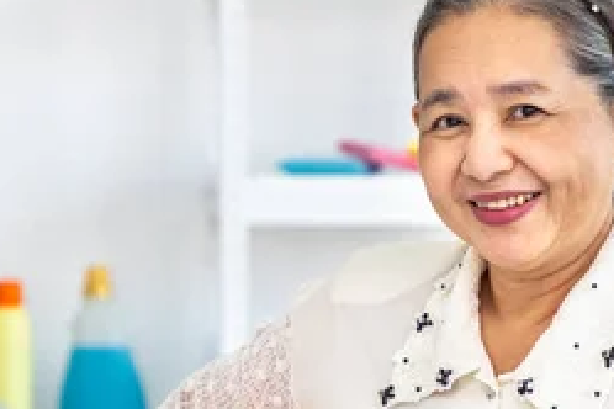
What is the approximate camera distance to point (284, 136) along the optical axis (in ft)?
11.1

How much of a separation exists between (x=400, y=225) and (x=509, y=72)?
1.60 meters

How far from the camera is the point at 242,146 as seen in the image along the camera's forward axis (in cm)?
313

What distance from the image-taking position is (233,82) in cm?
314

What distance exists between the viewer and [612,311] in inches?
64.1

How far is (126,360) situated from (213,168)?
36 centimetres

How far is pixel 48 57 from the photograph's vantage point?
336cm

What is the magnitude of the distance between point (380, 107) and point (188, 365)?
521 mm

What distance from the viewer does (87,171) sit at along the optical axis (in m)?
3.36

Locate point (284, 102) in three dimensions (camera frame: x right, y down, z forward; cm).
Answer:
(-4, -16, 337)

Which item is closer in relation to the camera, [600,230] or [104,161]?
[600,230]

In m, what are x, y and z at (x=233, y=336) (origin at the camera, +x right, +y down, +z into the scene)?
(-0.11, 0.20, 3.12)

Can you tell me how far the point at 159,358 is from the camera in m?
3.38

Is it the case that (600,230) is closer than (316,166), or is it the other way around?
(600,230)

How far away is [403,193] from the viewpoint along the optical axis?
3102 mm

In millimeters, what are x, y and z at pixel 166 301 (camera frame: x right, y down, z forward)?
(-226, 157, 3359)

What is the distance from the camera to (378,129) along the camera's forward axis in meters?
3.37

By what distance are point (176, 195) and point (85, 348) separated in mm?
314

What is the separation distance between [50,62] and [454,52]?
1.83 metres

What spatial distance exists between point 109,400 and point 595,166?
5.43ft

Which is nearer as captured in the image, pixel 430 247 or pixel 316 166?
pixel 430 247
